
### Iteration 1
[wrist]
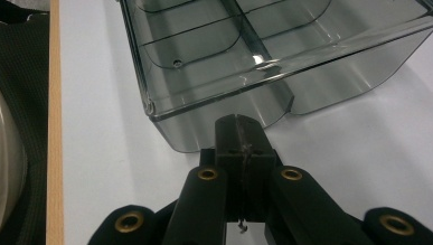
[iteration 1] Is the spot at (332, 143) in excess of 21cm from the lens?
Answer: No

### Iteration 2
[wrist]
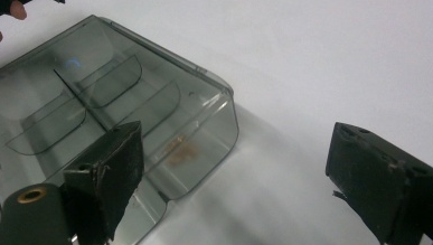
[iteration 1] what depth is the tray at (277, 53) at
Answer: ~16cm
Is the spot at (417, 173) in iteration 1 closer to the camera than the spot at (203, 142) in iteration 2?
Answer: Yes
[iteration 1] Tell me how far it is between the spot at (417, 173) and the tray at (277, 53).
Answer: ~10cm
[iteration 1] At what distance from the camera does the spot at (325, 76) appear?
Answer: ~10cm
